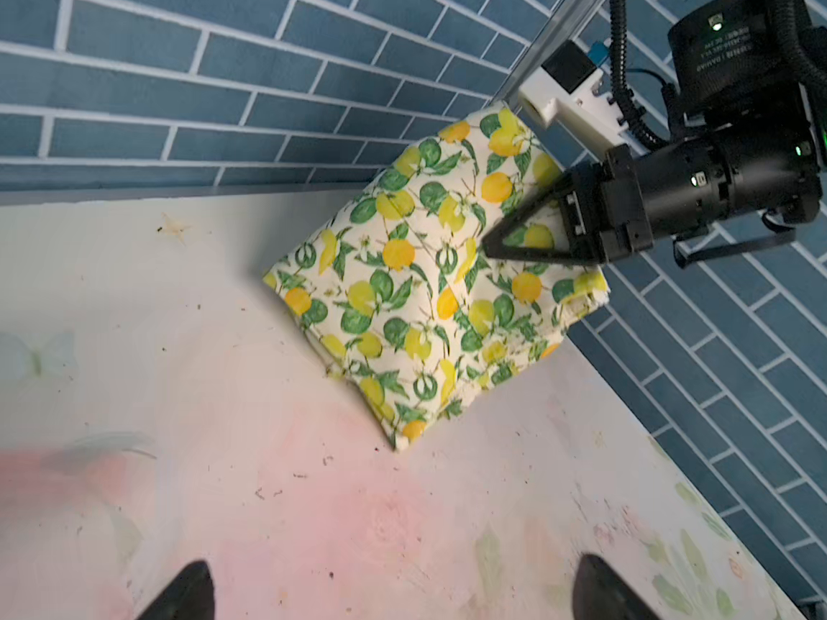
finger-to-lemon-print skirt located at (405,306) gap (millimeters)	263
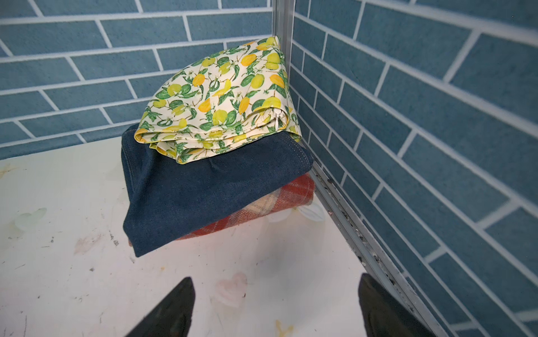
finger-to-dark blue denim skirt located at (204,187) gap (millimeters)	150
